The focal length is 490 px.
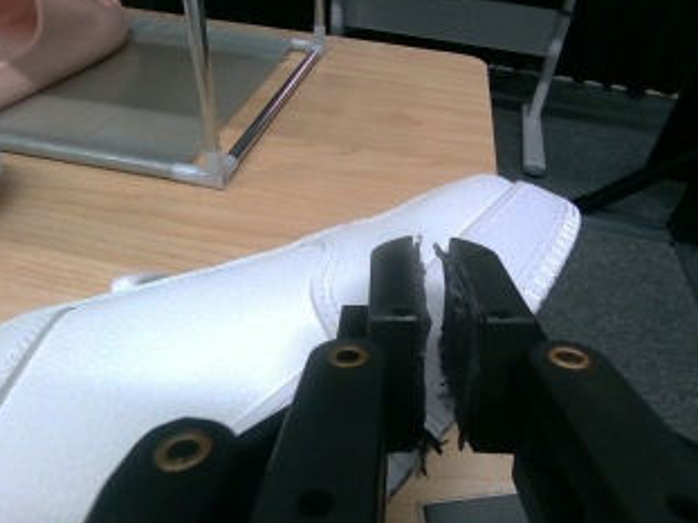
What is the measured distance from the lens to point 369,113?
0.415m

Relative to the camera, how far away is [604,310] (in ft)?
3.517

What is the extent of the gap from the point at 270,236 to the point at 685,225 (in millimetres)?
1343

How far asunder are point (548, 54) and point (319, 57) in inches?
52.83

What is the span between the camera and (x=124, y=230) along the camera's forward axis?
28.7 centimetres

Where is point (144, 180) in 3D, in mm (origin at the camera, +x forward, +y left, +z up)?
(324, 132, 52)

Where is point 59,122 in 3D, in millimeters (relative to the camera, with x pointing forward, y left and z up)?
(364, 209, 101)

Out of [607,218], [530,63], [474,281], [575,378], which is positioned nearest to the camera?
[575,378]

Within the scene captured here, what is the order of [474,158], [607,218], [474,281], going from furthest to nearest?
[607,218]
[474,158]
[474,281]

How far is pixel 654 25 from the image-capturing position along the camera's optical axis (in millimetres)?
1779

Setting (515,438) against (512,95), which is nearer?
(515,438)

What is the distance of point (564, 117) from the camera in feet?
5.897

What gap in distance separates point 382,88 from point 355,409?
1.433 ft

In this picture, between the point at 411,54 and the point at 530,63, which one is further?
the point at 530,63

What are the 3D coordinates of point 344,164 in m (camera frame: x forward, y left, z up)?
(0.352, 0.003, 0.070)

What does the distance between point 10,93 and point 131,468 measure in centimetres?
41.3

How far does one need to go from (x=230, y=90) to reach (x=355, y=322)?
1.255 ft

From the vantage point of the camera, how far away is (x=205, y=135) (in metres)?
0.296

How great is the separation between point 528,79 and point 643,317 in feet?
4.360

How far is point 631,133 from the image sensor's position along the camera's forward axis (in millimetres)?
1744

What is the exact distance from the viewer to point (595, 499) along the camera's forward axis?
0.161ft

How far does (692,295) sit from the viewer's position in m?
1.120

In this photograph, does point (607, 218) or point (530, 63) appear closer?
point (607, 218)
